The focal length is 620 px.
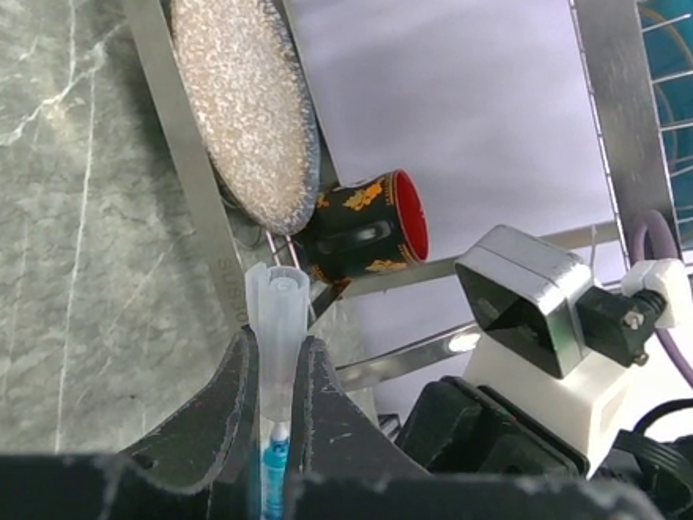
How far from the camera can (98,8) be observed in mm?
490

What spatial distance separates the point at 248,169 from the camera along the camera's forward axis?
56.2cm

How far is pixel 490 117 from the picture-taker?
77.8 centimetres

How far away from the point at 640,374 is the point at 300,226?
440 millimetres

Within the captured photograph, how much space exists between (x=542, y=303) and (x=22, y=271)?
33.1 centimetres

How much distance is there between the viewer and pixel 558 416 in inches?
8.24

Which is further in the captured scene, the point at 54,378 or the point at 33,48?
the point at 33,48

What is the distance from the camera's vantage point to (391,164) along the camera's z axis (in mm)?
835

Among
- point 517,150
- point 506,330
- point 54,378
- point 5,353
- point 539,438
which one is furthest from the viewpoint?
point 517,150

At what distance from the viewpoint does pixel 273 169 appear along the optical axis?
0.613 metres

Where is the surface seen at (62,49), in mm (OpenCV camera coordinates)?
(-211, -157, 449)

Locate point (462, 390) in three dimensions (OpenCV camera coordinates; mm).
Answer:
(42, 47, 225)

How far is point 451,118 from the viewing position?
79.7 centimetres

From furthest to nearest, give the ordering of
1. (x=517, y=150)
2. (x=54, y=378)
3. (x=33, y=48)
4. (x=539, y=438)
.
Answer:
(x=517, y=150)
(x=33, y=48)
(x=54, y=378)
(x=539, y=438)

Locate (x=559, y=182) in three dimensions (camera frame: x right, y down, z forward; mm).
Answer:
(255, -93, 755)

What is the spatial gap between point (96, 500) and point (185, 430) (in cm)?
5.4

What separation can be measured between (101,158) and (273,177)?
0.185 metres

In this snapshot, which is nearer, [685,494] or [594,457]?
[594,457]

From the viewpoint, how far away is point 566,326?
0.650ft

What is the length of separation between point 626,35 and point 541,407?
0.248 m

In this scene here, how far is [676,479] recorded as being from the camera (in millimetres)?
228

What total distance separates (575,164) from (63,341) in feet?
1.963
